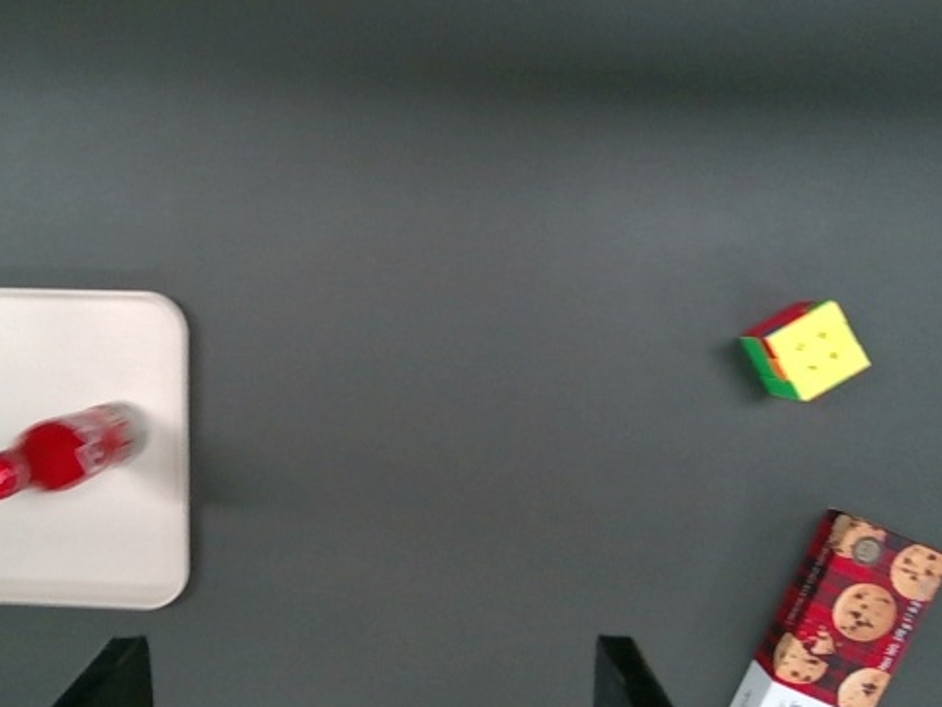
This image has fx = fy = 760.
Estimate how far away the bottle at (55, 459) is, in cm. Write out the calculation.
Real size ≈ 4.9 cm
Opposite edges: (45, 421), (64, 488)
Size in the image = √((64 - 45)² + (488 - 421)²) = 70 px
Depth = focal length · real size / size in the image = 760 · 4.9 / 70 = 53.2 cm
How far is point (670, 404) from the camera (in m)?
0.620
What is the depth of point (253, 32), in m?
0.598
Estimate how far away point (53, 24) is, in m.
0.602
